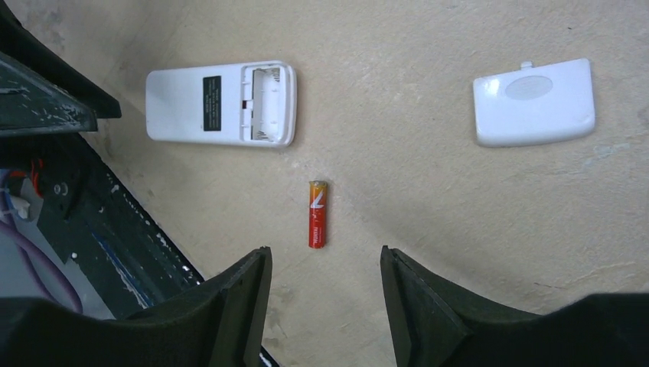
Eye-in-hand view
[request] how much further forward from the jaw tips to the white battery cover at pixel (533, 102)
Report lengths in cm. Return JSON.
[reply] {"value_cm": 5.4}
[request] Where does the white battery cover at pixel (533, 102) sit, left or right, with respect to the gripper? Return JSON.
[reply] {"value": "right"}
